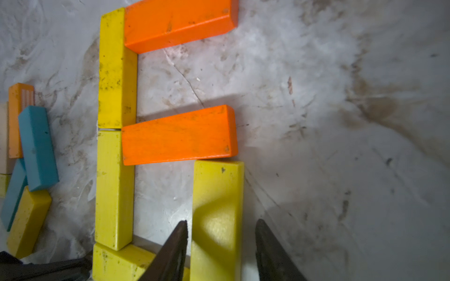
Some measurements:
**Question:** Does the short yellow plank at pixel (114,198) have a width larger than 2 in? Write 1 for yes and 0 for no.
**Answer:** 0

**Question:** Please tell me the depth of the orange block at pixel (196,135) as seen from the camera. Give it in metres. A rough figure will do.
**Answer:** Around 0.10 m.

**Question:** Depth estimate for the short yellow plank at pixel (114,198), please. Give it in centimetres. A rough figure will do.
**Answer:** That's 12 cm.

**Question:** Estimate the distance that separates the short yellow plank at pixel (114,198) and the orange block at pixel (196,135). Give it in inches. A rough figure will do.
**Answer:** Roughly 3 in in a straight line.

